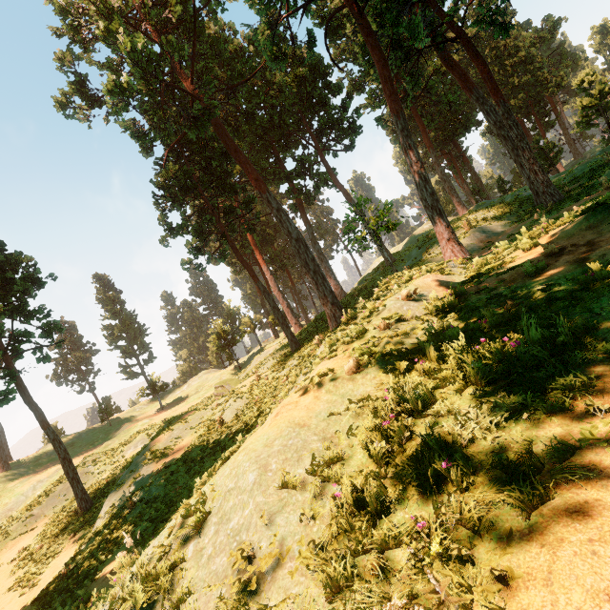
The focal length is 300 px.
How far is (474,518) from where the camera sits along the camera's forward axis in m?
2.23

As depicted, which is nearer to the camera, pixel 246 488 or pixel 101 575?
pixel 246 488

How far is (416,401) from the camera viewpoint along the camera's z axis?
3.62 m

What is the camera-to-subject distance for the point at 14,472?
3488 centimetres

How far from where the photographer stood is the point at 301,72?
1137 inches

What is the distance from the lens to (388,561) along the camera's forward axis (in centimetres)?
231

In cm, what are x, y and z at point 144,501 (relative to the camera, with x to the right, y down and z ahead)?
(-731, 895, 1388)

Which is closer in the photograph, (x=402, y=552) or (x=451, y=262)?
(x=402, y=552)

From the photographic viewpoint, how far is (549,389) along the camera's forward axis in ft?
9.47

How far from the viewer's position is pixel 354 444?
3740 mm

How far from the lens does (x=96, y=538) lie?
1380cm

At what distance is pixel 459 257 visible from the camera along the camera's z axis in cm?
1303

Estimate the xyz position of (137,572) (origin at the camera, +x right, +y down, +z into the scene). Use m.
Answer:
(-1.98, 3.17, 3.62)

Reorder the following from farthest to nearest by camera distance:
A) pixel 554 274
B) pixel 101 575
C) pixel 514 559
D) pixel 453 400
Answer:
1. pixel 101 575
2. pixel 554 274
3. pixel 453 400
4. pixel 514 559

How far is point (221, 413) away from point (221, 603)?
57.7 ft

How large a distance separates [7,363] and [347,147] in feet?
121

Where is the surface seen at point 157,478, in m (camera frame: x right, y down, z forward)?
(-7.13, 8.42, 14.76)

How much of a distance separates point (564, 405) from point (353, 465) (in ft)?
6.83

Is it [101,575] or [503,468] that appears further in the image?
[101,575]

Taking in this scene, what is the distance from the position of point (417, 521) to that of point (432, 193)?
1504 cm

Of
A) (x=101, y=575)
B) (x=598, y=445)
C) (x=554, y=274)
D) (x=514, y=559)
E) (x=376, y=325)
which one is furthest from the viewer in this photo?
(x=101, y=575)

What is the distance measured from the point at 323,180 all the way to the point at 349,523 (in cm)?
3863

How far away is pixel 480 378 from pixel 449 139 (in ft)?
187
